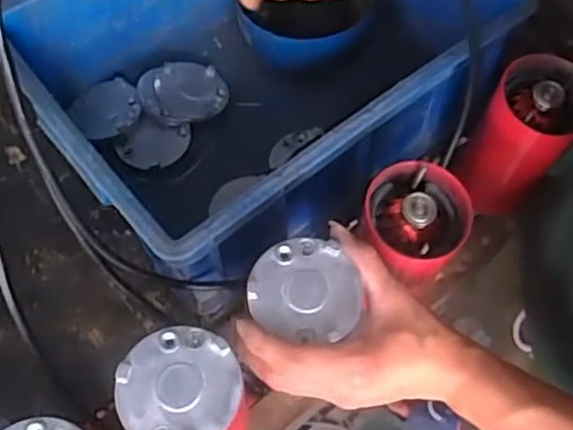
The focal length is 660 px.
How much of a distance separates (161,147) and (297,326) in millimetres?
319

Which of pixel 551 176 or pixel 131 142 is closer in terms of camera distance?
pixel 551 176

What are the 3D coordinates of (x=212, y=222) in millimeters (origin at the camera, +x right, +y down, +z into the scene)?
(-54, 5, 487)

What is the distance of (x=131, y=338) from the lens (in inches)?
23.70

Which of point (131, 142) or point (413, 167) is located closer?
point (413, 167)

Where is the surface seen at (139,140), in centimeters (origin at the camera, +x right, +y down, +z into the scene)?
(-14.7, -7.6, 67.8)

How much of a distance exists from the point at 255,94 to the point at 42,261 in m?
0.273

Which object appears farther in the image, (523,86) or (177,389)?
(523,86)

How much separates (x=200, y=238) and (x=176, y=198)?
17.4cm

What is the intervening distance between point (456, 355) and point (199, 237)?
197 millimetres

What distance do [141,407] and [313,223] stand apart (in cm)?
28.4

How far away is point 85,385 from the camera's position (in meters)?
0.574

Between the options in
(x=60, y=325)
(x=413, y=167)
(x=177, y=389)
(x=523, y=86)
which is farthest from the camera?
(x=60, y=325)

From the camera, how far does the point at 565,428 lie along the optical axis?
385 millimetres

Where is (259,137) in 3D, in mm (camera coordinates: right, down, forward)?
(-28, -81, 693)

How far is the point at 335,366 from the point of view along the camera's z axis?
1.338ft

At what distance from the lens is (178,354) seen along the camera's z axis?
0.416 m

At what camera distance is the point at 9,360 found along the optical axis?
0.588 metres

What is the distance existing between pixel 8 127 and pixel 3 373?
10.47 inches

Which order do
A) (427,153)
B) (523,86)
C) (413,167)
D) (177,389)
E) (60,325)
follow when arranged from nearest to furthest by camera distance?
(177,389), (413,167), (523,86), (60,325), (427,153)

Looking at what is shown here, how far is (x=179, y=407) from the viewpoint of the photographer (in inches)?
15.97

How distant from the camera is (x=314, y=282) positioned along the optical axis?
0.436 m

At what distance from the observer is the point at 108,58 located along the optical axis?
0.689m
